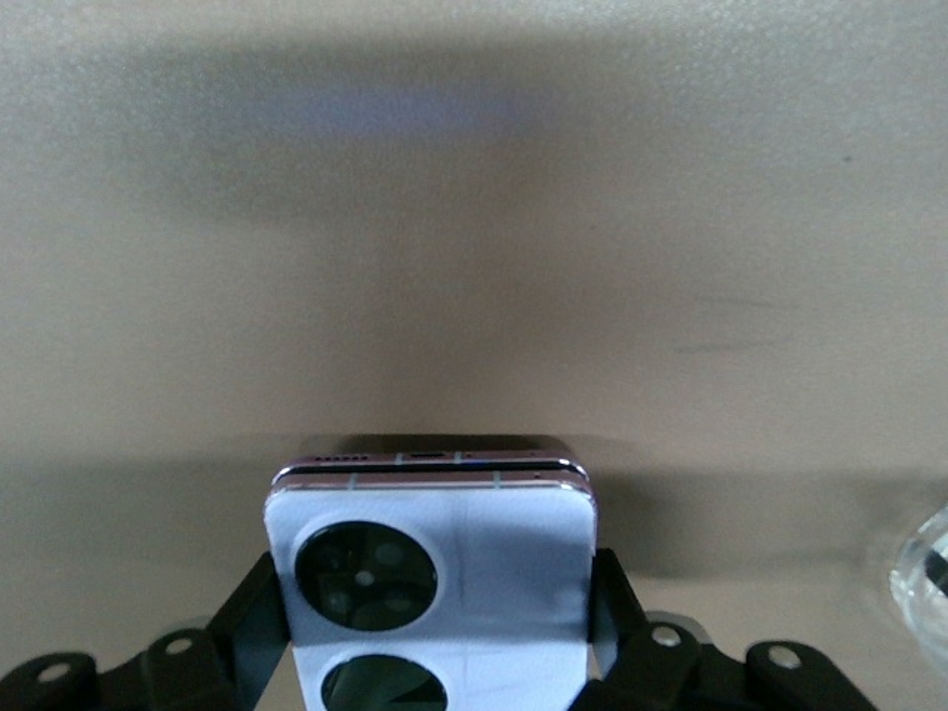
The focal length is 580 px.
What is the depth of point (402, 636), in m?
0.137
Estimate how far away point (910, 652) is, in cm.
16.4
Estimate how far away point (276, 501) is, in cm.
12.5
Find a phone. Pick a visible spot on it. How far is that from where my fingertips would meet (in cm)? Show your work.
Where the fingertips would meet: at (439, 566), depth: about 16.4 cm
Phone: at (436, 569), depth: about 12.9 cm
Ahead = object depth - fingertip depth = 12.9 - 16.4 = -3.5 cm
Right of the fingertips: about 0.1 cm
Down from the fingertips: about -1.2 cm
Distance = sqrt(ahead^2 + right^2 + down^2) = sqrt((-3.5)^2 + 0.1^2 + (-1.2)^2) = 3.7 cm
